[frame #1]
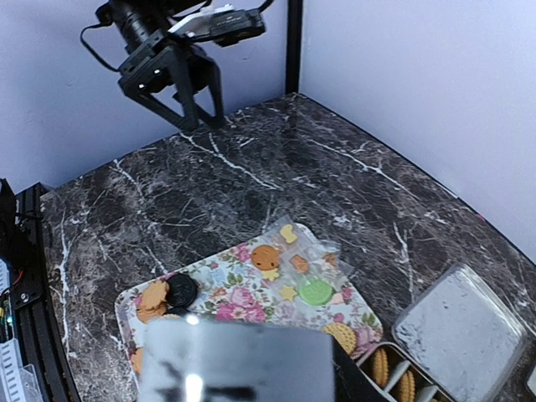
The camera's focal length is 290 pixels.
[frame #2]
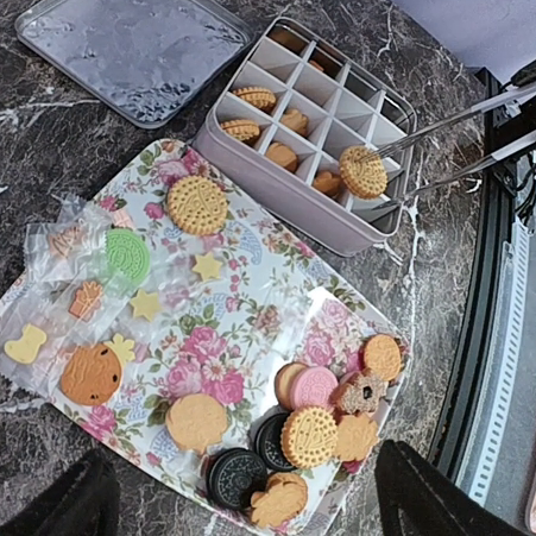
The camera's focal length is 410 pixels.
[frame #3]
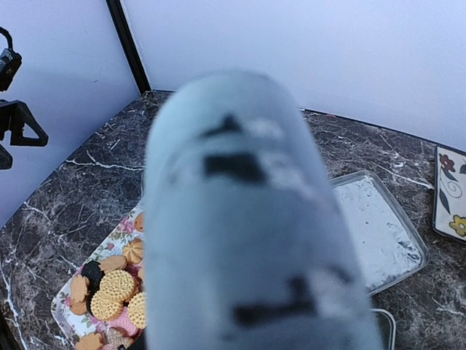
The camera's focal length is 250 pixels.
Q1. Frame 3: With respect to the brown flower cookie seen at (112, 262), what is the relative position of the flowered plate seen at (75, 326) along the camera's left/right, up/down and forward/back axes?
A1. left: 5.6 centimetres, down: 9.3 centimetres, back: 4.6 centimetres

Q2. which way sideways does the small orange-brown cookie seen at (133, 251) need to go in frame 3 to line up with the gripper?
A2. right

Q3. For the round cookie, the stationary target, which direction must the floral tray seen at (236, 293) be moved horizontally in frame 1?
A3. right

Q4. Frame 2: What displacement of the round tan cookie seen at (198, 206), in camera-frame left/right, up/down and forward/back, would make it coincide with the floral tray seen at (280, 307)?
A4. right: 6.4 centimetres, down: 7.9 centimetres, forward: 1.2 centimetres

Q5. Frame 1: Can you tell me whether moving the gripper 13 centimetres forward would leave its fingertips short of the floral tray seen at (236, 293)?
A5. yes

